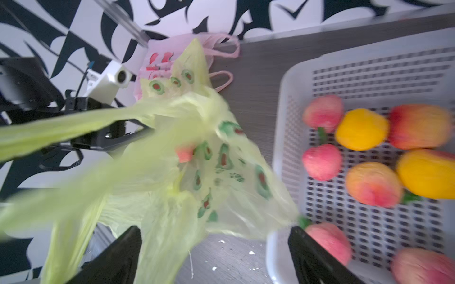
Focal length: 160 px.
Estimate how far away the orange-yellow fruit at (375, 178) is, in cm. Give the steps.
Real size ≈ 6.1 cm
Edge pixels: (372, 205), (378, 162)
Size in the image = √((378 - 372)² + (205 - 162)²) = 43 px
Depth = focal length × real size / size in the image = 160 × 6.1 / 43 = 22.7 cm
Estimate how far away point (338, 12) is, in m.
0.361
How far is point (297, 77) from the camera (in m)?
0.289
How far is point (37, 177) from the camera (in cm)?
51.6
